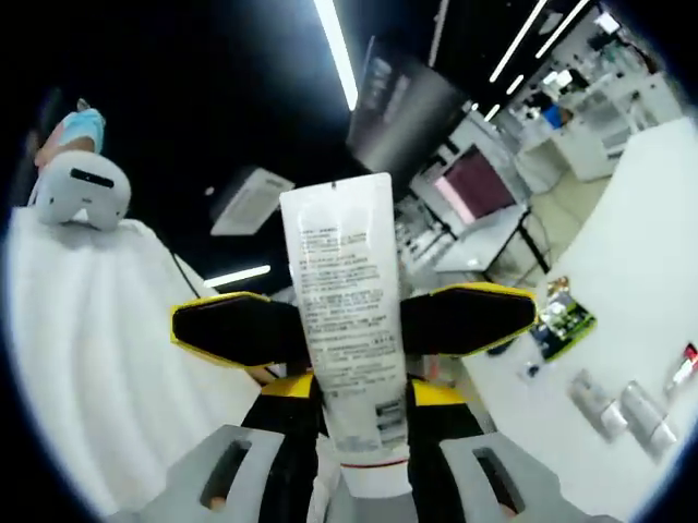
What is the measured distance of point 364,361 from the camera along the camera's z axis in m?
0.095

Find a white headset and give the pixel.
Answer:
[76, 185]

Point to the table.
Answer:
(644, 240)

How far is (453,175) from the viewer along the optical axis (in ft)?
2.342

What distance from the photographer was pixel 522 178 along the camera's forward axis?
2.915 metres

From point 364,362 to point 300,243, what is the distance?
0.188 feet

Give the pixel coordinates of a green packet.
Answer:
[562,316]

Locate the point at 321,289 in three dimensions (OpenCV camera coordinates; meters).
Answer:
(-0.017, 0.007, 0.093)

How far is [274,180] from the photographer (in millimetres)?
2419

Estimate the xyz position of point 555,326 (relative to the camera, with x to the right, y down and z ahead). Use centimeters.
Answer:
(35.1, 9.7, 30.5)

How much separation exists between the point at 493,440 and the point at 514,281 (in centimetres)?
217.2

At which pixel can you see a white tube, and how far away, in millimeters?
[344,305], 94 millimeters

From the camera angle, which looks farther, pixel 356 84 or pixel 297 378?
pixel 356 84

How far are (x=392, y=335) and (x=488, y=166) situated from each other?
650 millimetres

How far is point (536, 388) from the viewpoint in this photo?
25.1 cm

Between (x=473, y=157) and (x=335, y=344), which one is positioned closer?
(x=335, y=344)

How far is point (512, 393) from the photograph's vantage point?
285 mm

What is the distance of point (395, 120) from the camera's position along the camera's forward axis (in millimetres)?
614

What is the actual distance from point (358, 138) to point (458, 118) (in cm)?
52.7

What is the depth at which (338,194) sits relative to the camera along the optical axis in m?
0.094

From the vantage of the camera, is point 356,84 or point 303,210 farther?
point 356,84
